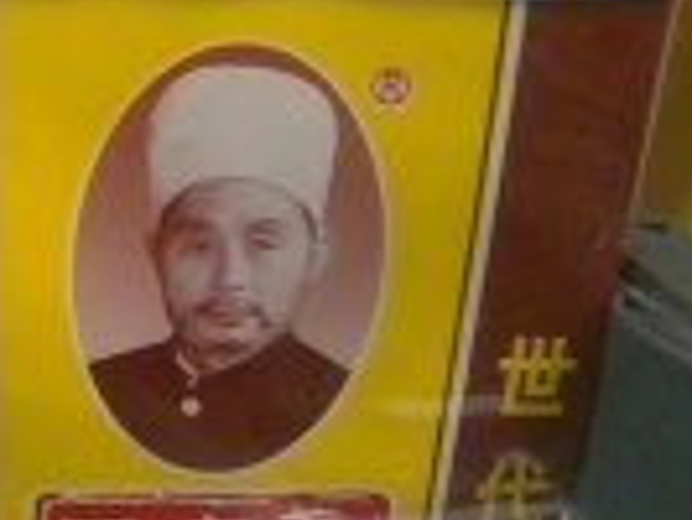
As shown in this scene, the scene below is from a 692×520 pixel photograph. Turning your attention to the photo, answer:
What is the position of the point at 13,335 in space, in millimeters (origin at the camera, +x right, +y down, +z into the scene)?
(-24, 5, 79)

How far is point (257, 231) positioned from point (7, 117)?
0.019m

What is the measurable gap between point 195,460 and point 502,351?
2.4cm

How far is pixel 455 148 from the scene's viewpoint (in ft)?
0.264

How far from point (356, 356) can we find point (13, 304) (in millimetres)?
25

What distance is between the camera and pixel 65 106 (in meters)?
0.073

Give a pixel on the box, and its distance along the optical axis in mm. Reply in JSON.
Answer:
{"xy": [241, 340], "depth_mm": 83}

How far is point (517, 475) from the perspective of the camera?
0.091m

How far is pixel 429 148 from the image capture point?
0.080m

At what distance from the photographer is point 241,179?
3.08 inches

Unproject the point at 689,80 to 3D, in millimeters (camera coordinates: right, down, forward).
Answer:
(55, -30, 203)

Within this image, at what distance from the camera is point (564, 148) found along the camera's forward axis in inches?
3.24

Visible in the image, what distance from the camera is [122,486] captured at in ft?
0.279

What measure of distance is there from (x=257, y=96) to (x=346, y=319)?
0.018 m

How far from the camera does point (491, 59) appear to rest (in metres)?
0.079
